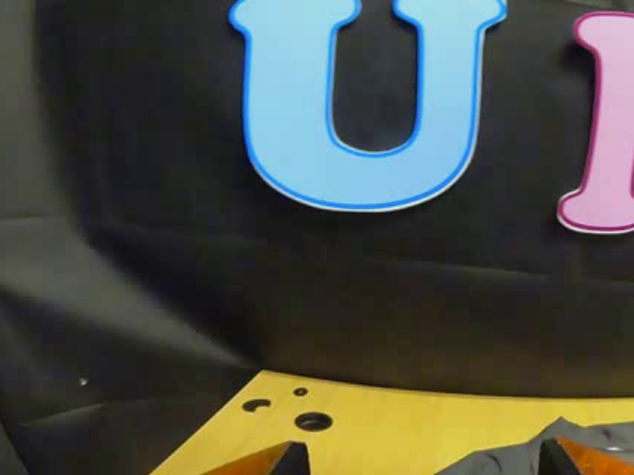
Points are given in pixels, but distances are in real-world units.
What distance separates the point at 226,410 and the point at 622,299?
1.887 ft

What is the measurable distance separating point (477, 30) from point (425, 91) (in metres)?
0.105

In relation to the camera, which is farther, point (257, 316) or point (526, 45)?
point (257, 316)

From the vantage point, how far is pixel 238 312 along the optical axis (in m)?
0.684

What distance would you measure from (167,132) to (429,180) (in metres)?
0.360

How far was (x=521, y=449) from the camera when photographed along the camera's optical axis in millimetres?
501

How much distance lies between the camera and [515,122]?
501 millimetres

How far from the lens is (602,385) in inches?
22.33

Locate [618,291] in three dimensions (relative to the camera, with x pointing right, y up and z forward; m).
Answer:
(0.385, -0.082, 0.520)

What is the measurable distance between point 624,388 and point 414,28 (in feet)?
2.080

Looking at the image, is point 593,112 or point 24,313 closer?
point 593,112

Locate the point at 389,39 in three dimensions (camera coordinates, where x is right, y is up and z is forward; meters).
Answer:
(0.076, 0.266, 0.513)

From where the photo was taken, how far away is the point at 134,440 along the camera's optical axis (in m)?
0.673

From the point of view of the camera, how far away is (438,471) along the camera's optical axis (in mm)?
484

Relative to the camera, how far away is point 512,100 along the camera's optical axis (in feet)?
1.624

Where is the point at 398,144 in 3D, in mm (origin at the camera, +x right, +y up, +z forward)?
(93, 124, 541)

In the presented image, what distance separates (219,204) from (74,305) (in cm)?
31.0

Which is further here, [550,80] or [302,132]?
[302,132]

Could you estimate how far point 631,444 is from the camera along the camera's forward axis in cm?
46.0

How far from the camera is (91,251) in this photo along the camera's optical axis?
0.702 m

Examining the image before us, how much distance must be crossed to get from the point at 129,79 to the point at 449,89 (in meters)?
0.440
